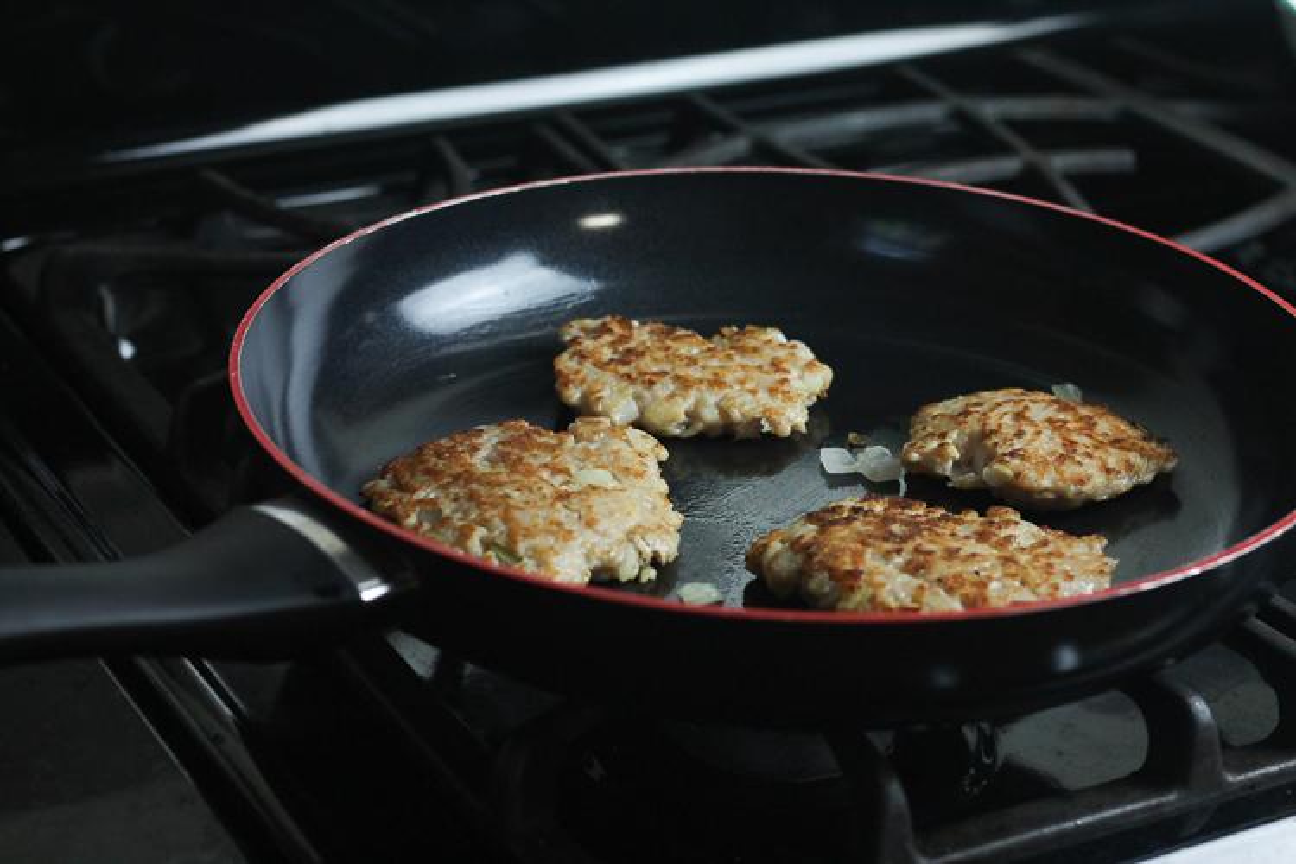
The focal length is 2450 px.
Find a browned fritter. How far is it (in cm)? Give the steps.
Location: (923, 557)
Endpoints: (747, 553), (1113, 564)
Apparent size = sqrt((1113 - 747)^2 + (564 - 553)^2) = 366 px
True size ≈ 8.5 cm
Distance = focal length * true size / apparent size = 2450 * 8.5 / 366 = 56.9 cm
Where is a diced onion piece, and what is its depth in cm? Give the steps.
Location: (864, 463)
Endpoints: (819, 455), (902, 472)
Apparent size = sqrt((902 - 819)^2 + (472 - 455)^2) = 85 px
True size ≈ 2.2 cm
Distance = focal length * true size / apparent size = 2450 * 2.2 / 85 = 63.4 cm
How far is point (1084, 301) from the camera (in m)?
0.709
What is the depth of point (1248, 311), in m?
0.662
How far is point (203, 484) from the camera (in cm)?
62.2
